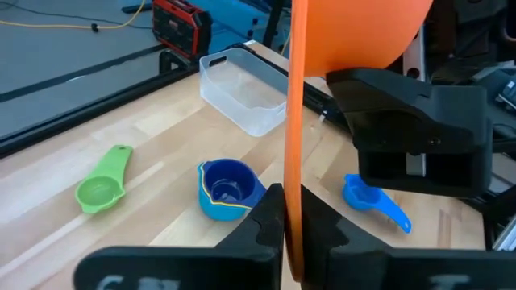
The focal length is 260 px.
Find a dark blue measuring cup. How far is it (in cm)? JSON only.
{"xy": [231, 189], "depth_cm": 41.1}
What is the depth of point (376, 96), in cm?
9.9
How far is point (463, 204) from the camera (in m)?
0.56
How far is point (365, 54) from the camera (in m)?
0.10
